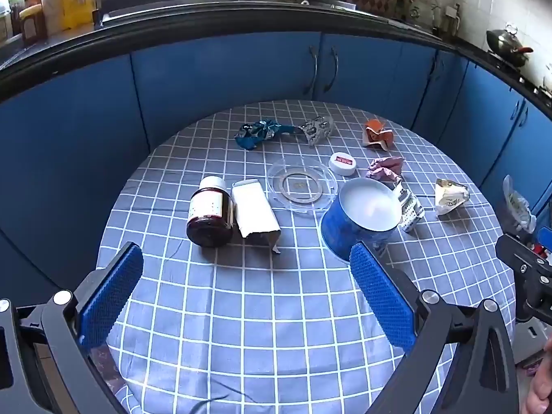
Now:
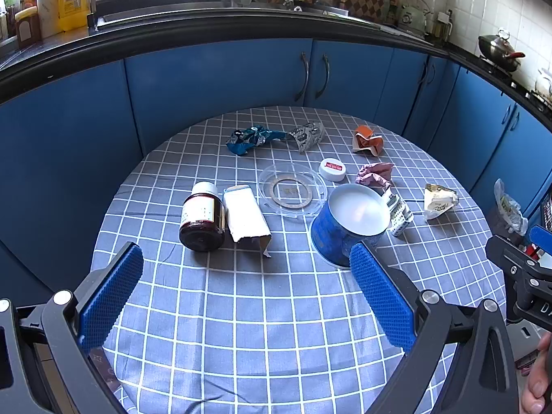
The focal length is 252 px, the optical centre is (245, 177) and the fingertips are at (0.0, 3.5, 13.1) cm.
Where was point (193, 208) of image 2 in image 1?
[200, 203]
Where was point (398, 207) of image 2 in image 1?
[409, 202]
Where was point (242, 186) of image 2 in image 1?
[251, 180]
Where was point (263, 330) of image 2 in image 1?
[271, 328]
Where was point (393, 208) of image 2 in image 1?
[404, 203]
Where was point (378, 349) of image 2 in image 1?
[388, 348]
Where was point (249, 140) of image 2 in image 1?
[258, 134]
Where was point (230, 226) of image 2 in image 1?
[238, 221]
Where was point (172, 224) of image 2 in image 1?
[180, 219]
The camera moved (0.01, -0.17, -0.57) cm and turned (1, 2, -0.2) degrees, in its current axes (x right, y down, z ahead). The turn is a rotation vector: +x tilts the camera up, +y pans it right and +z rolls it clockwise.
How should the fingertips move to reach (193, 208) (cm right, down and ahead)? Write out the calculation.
Match in image 1: (200, 203)
Lens distortion: small
Corrected for the turn = (200, 203) rotated by (-1, -2, 0.2) degrees = (191, 207)
Shift in x = 191 − 193 = -2 px, too small to triangulate
Depth ≈ 23.7 cm
Right of the camera = (x − centre x) × depth / focal length = (193 − 245) × 23.7 / 252 = -4.9 cm
Down from the camera = (y − centre y) × depth / focal length = (208 − 177) × 23.7 / 252 = 2.9 cm
From the fingertips = (right, down, depth) − fingertips = (-4.9, 2.9, 23.7) − (0.0, 3.5, 13.1) = (-4.9, -0.6, 10.6) cm
Between the fingers? no
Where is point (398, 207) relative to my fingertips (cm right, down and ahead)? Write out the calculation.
Match in image 1: (409, 202)
Lens distortion: too large to triangulate
Depth ≈ 27.9 cm
Right of the camera ≈ 19.6 cm
Down from the camera ≈ 3.9 cm
From the fingertips = (right, down, depth) − fingertips = (19.6, 3.9, 27.9) − (0.0, 3.5, 13.1) = (19.6, 0.4, 14.8) cm
Between the fingers? no
